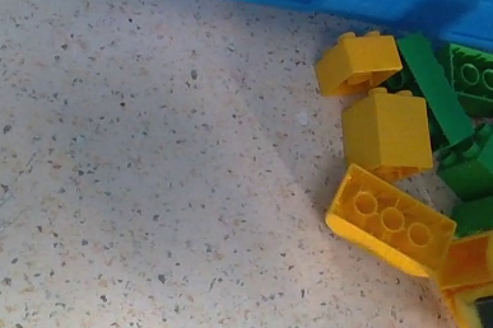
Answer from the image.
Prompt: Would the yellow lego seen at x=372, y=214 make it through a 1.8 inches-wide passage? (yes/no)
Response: yes

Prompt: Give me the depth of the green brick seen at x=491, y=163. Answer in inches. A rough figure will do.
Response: 10

